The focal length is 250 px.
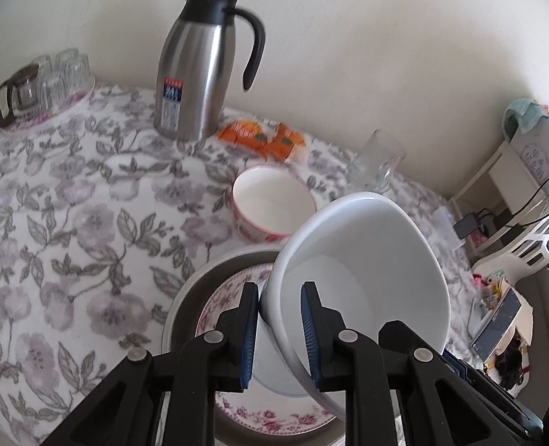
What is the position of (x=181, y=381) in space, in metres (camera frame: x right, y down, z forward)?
(-0.026, 0.045, 0.057)

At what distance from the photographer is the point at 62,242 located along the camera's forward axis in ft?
0.78

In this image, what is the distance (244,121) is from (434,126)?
0.48m

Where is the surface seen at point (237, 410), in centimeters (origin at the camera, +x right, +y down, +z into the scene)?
(-3.3, 16.6, 17.5)

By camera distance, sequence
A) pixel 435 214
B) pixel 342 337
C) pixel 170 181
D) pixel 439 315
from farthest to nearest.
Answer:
pixel 435 214, pixel 170 181, pixel 439 315, pixel 342 337

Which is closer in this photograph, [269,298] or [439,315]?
[269,298]

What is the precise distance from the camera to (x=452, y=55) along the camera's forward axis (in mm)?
357

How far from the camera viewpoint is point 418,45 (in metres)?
0.36

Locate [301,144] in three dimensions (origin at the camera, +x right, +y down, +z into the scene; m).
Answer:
(0.050, -0.143, 0.439)

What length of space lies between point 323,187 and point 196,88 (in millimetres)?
275

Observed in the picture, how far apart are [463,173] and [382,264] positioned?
711 mm

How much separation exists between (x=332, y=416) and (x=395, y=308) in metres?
0.14

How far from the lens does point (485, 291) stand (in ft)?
1.54

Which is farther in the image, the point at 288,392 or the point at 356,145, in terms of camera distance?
the point at 356,145

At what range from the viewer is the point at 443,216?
0.52m

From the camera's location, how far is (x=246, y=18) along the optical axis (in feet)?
0.87

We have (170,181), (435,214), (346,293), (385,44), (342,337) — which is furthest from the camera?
(435,214)

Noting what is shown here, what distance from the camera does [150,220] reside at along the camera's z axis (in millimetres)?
303

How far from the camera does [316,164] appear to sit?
1.592ft

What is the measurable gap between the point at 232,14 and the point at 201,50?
0.238 feet

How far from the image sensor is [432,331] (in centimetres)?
12.2

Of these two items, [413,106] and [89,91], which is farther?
[413,106]

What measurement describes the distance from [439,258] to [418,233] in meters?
0.44
